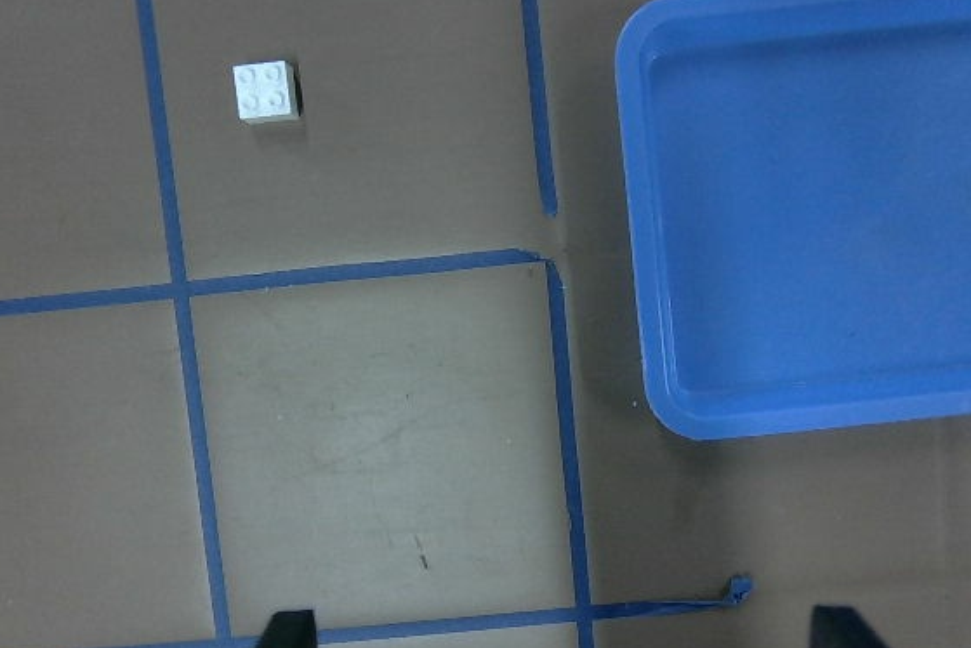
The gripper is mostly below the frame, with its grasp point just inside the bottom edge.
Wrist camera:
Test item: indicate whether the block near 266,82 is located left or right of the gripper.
Left.
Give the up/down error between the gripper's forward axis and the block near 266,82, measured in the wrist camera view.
Up 169 millimetres.
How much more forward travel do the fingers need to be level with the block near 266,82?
353 millimetres.
